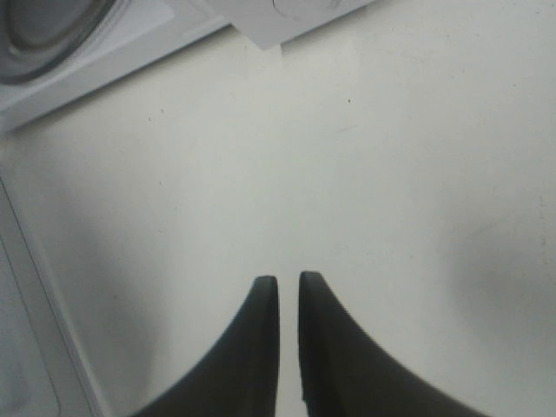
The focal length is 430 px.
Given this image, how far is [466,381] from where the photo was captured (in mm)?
198

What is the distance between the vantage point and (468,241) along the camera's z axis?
20.8cm

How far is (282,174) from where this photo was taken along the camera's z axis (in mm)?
269

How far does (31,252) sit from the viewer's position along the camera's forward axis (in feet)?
1.277

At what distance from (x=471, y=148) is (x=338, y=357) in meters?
0.170

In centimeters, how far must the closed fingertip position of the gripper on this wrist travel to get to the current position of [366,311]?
12.1

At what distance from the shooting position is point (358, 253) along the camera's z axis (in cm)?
23.4

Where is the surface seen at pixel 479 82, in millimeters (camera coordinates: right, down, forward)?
(102, -55, 221)

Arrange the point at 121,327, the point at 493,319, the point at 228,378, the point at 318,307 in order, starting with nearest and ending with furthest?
the point at 228,378
the point at 318,307
the point at 493,319
the point at 121,327

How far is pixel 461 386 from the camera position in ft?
0.652

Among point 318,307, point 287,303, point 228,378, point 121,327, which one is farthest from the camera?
point 121,327

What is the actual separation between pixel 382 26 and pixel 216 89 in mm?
121

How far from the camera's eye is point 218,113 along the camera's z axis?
30.6cm

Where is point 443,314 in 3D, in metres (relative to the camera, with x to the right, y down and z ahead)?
(0.078, 0.058, 0.207)

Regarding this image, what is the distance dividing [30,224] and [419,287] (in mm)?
341

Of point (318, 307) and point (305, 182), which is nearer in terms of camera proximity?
point (318, 307)

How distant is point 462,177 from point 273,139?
0.117 m

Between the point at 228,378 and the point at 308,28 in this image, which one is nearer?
the point at 228,378

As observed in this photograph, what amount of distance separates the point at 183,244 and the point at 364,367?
0.783 feet

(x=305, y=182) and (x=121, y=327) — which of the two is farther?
(x=121, y=327)

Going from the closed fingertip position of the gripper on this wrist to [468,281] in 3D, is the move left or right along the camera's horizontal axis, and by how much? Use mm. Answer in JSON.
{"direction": "right", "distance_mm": 84}

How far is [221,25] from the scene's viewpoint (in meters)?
0.255

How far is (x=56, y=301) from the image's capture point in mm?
358

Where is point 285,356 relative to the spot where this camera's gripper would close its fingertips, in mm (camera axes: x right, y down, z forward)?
(-1, 54, 132)

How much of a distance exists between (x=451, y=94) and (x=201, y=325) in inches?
7.87

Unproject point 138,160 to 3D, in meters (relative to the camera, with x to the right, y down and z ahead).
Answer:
(-0.108, -0.025, 0.337)

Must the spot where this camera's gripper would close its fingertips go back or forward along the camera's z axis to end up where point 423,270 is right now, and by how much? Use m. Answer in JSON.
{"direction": "forward", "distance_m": 0.099}
